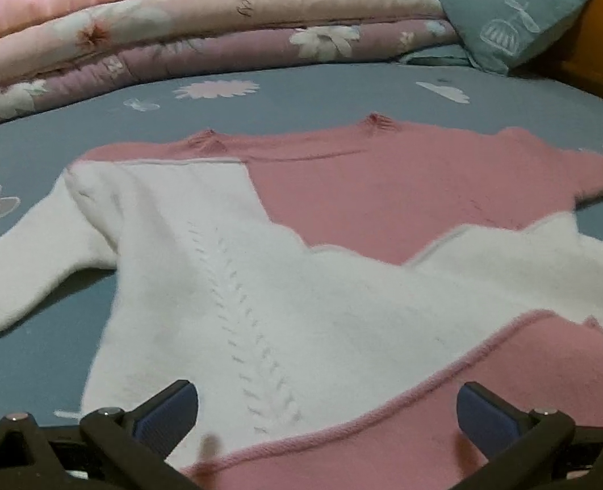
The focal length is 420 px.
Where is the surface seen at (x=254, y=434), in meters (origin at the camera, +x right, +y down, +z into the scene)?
(-0.020, 0.076, 0.159)

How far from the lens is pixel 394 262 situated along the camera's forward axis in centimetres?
26.3

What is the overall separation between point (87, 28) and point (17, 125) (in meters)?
0.246

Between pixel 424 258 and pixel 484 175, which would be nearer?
pixel 424 258

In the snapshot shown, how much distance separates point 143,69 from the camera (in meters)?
0.809

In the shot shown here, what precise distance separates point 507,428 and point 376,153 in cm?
34.5

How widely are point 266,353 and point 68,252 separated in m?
0.171

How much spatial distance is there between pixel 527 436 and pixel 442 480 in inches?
3.11

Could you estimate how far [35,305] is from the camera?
9.19 inches

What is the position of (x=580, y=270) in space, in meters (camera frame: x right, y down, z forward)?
(0.155, 0.011, 0.200)

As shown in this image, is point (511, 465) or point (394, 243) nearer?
point (511, 465)

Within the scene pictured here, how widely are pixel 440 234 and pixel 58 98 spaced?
2.743ft

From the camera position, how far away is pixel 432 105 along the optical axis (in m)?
0.605

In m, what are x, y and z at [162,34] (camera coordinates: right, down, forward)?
(-0.299, -0.456, 0.798)

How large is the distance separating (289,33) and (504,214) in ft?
2.443

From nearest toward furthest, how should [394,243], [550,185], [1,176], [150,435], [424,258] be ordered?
[150,435] → [424,258] → [394,243] → [550,185] → [1,176]

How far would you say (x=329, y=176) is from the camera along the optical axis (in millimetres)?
369

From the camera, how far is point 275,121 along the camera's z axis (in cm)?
52.6

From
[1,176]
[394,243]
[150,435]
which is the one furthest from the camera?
[1,176]

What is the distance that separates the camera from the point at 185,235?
262mm

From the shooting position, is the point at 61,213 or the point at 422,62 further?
the point at 422,62

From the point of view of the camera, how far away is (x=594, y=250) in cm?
20.8

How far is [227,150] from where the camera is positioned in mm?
421
